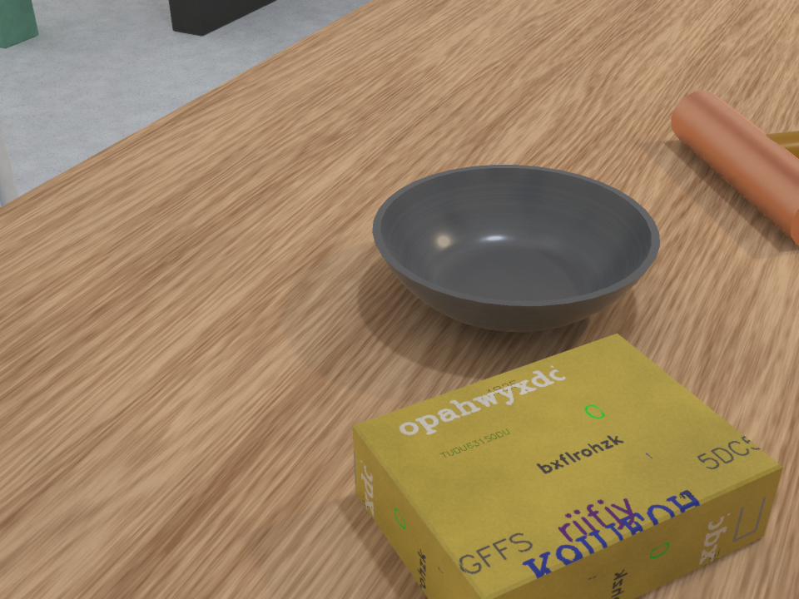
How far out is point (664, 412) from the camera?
277 mm

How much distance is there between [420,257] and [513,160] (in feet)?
0.385

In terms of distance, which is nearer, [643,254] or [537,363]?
[537,363]

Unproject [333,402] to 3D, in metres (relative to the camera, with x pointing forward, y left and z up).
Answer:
(0.325, 0.022, -0.034)

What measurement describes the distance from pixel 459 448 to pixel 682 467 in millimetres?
59

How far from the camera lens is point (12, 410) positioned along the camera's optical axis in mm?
323

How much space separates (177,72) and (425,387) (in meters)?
2.418

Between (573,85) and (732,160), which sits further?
(573,85)

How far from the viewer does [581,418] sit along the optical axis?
0.902ft

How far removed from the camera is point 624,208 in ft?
1.247

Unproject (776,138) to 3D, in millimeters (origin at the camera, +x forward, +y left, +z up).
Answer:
(436, -168, 72)

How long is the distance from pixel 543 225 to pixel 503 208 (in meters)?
0.018

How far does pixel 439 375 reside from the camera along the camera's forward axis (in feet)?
1.105

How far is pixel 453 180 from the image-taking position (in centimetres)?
40.1

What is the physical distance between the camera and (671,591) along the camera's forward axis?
259mm

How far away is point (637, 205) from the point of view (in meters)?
0.376
